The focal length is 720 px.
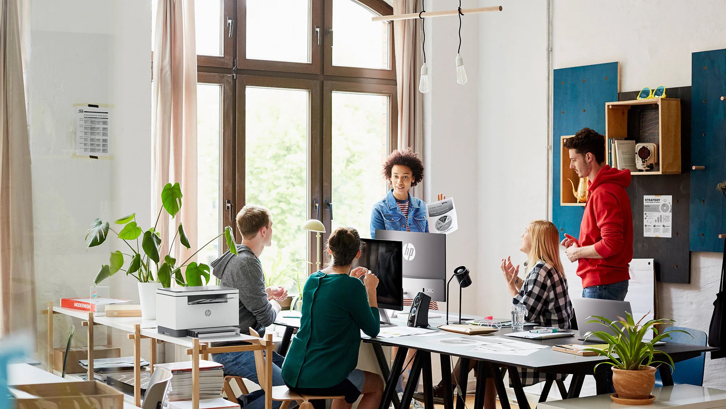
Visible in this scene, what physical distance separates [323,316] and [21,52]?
8.50 ft

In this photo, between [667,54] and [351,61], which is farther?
[351,61]

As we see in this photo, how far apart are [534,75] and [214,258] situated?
8.75 ft

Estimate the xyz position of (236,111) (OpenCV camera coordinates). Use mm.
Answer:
(-903, -660, 5129)

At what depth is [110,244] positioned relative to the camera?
0.88m

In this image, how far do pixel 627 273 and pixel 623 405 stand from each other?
5.24 ft

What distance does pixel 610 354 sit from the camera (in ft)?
8.82

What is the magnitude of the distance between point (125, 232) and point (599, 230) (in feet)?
10.9

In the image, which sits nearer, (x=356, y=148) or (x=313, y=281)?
(x=313, y=281)

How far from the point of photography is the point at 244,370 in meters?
3.46

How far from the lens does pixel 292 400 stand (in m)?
3.22

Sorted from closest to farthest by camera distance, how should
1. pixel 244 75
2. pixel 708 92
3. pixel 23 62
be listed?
pixel 23 62
pixel 708 92
pixel 244 75

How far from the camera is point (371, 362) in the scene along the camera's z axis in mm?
3885

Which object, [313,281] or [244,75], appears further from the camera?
[244,75]

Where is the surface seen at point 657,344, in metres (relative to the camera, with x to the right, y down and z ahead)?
(1.36, 0.64, 3.31)

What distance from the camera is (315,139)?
5.43 metres

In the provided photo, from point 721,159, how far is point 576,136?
0.88m

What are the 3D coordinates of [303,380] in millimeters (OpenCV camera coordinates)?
(-272, 799, 3260)

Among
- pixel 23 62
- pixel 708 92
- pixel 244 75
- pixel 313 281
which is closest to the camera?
pixel 23 62

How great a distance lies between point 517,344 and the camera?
10.7 feet

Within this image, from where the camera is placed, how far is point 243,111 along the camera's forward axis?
5.16 meters

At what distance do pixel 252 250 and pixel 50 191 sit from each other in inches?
117

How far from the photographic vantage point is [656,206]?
14.8 feet
